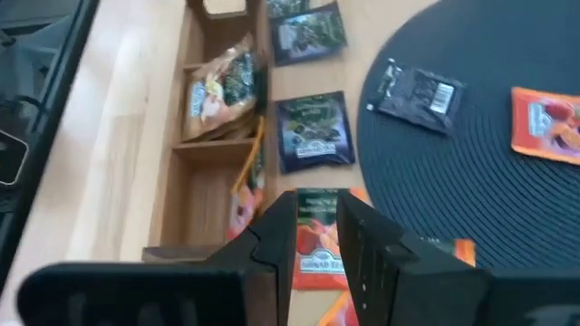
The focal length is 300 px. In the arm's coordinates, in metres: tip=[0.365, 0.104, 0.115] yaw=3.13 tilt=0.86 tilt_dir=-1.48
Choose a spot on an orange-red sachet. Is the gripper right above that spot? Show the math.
Orange-red sachet: at (316, 249)
Where the gripper would land: (323, 265)
Gap right in the picture ≈ -0.004 m
Gap up in the picture ≈ 0.012 m
Picture right, in the arm's axes = (cos(yaw), sin(yaw)) = (cos(3.13), sin(3.13)) = (-1.000, 0.012)
Picture up, in the arm's axes = (-sin(yaw), cos(yaw)) = (-0.012, -1.000)
Move = gap right * picture right + gap up * picture up = -0.004 * (-1.000, 0.012) + 0.012 * (-0.012, -1.000) = (0.004, -0.012) m
Goal = tip + move = (0.365, 0.104) + (0.004, -0.012) = (0.369, 0.092) m
Distance to move = sqrt(0.004^2 + (-0.012)^2) = 0.013 m
Lined up (within 0.02 m)? 0.013 < 0.02, so yes
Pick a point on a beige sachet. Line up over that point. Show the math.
Beige sachet: at (220, 86)
Where the gripper would land: (323, 265)
Gap right in the picture ≈ -0.069 m
Gap up in the picture ≈ 0.119 m
Picture right, in the arm's axes = (cos(yaw), sin(yaw)) = (cos(3.13), sin(3.13)) = (-1.000, 0.012)
Picture up, in the arm's axes = (-sin(yaw), cos(yaw)) = (-0.012, -1.000)
Move = gap right * picture right + gap up * picture up = -0.069 * (-1.000, 0.012) + 0.119 * (-0.012, -1.000) = (0.068, -0.120) m
Goal = tip + move = (0.365, 0.104) + (0.068, -0.120) = (0.433, -0.016) m
Distance to move = sqrt(0.068^2 + (-0.120)^2) = 0.138 m
Lined up to begin with (within 0.02 m)? 0.138 >= 0.02, so no
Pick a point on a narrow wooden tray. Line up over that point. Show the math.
Narrow wooden tray: at (204, 172)
Where the gripper would land: (323, 265)
Gap right in the picture ≈ -0.095 m
Gap up in the picture ≈ 0.073 m
Picture right, in the arm's axes = (cos(yaw), sin(yaw)) = (cos(3.13), sin(3.13)) = (-1.000, 0.012)
Picture up, in the arm's axes = (-sin(yaw), cos(yaw)) = (-0.012, -1.000)
Move = gap right * picture right + gap up * picture up = -0.095 * (-1.000, 0.012) + 0.073 * (-0.012, -1.000) = (0.094, -0.074) m
Goal = tip + move = (0.365, 0.104) + (0.094, -0.074) = (0.459, 0.030) m
Distance to move = sqrt(0.094^2 + (-0.074)^2) = 0.120 m
Lined up to begin with (within 0.02 m)? 0.120 >= 0.02, so no
